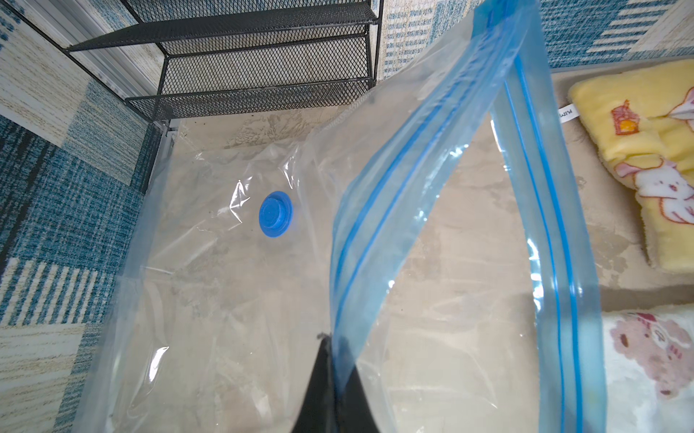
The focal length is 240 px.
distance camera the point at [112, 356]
33.7 centimeters from the camera.
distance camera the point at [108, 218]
38.7 centimeters from the camera.
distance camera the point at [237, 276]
34.3 centimeters from the camera.
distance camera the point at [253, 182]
39.2 centimeters from the camera.
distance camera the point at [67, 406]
32.3 centimeters from the camera.
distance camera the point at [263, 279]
33.7 centimeters from the camera.
